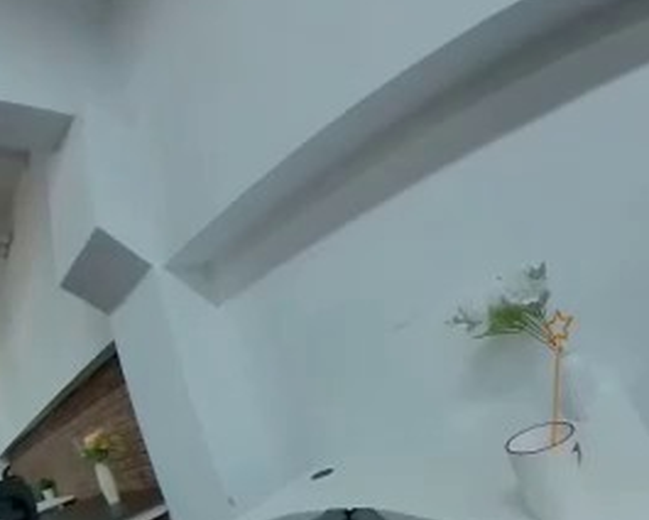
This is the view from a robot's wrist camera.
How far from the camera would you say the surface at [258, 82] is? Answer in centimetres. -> 90.2 cm
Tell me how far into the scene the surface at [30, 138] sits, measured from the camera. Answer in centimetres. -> 122.8 cm
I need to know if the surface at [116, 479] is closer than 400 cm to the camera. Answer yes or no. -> yes
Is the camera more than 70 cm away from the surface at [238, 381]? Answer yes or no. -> yes
